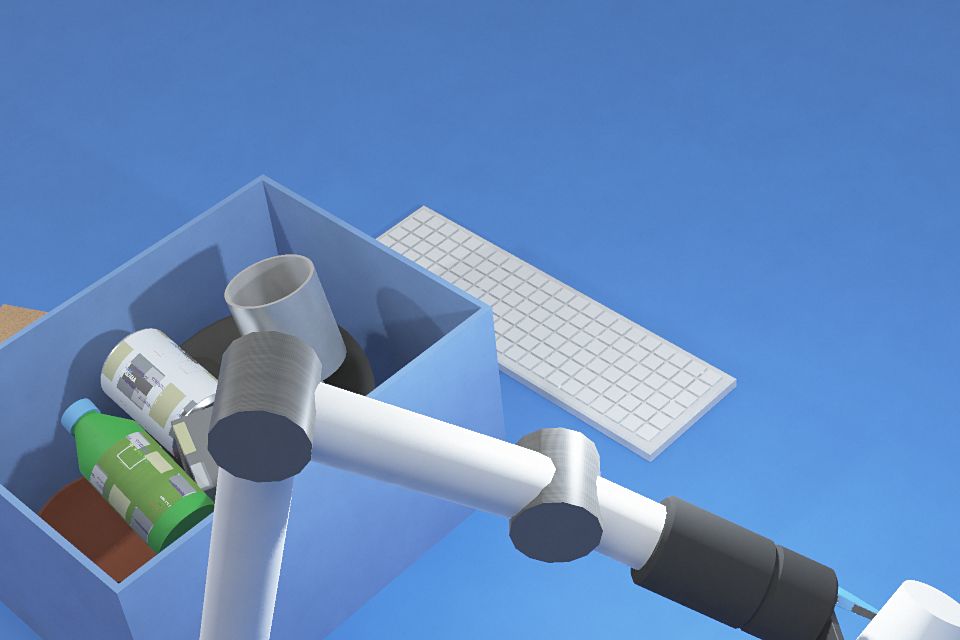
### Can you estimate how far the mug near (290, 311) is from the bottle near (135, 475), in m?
0.20 metres.

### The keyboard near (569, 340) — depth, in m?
1.70 metres.

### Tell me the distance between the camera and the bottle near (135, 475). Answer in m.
1.34 metres.

